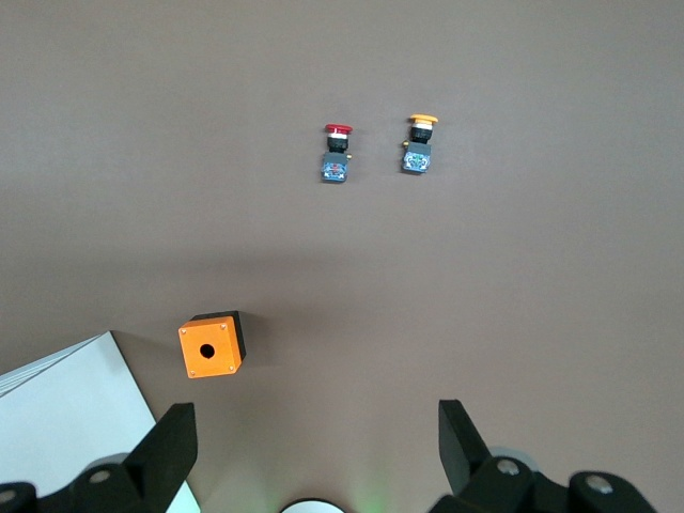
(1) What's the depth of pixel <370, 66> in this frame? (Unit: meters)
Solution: 0.582 m
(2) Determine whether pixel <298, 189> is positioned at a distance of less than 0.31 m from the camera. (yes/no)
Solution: No
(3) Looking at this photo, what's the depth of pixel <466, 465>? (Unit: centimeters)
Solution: 11.5 cm
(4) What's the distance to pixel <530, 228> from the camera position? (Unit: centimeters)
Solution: 62.0 cm
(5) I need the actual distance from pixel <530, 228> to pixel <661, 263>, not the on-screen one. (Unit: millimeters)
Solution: 211 mm
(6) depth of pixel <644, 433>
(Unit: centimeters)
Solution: 67.7 cm
